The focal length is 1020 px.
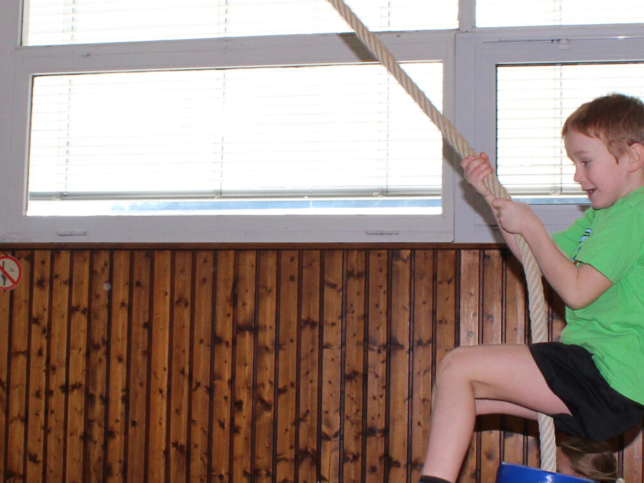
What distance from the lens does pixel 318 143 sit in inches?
181

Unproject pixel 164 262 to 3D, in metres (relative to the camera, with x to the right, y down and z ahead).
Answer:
(-0.71, 0.09, 4.60)

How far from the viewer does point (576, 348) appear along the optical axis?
102 inches

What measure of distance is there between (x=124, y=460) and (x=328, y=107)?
6.00 ft

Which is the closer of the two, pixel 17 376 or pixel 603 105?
pixel 603 105

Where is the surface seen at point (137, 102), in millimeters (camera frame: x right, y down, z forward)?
(-875, -655, 4807)

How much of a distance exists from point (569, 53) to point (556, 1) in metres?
0.26

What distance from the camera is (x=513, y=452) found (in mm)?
4224

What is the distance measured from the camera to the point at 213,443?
14.7ft

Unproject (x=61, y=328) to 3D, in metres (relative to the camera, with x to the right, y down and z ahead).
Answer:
(-1.20, 0.40, 4.66)

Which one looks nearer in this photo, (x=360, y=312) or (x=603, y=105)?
(x=603, y=105)

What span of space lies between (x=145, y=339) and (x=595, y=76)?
2264 mm

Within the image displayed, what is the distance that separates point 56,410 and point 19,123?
1.37 m

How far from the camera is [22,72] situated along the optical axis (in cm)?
485

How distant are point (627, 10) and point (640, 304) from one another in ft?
7.26

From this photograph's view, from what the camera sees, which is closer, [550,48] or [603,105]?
[603,105]

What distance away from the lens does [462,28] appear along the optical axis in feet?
14.8

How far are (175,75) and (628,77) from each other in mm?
2024

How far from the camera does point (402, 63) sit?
4.59 m

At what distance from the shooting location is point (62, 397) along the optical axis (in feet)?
15.2

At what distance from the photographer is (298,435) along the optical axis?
4.40 meters
